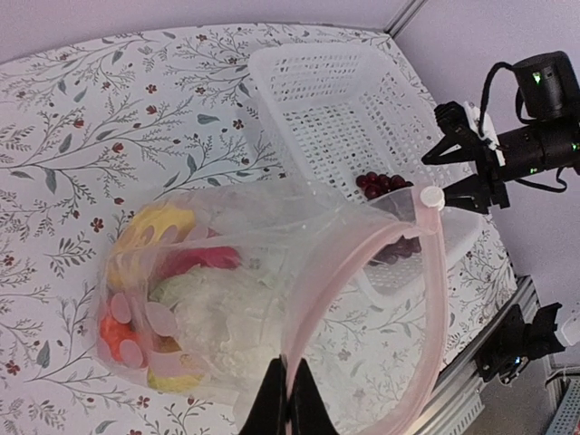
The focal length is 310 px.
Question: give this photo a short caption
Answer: zip bag and white basket on a table

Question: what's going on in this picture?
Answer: a clear zip bag with colorful items inside is held open on a floral cloth, next to a white basket with some dark red round things in it and a black robot gripper.

Question: Depth estimate for the point at pixel <112, 330>, please. Measure in cm. Use a full sentence.
Answer: Measured from the camera, the point at pixel <112, 330> is 24.8cm away.

Question: Range to the white slider at pixel <430, 197>, in cm? Use a full sentence.
Answer: The white slider at pixel <430, 197> is at a depth of 18.3cm.

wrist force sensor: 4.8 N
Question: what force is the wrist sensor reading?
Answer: the wrist force sensor reads 4.8 N.

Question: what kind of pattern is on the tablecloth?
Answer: it has leafy sprigs and small red flowers on a white background.

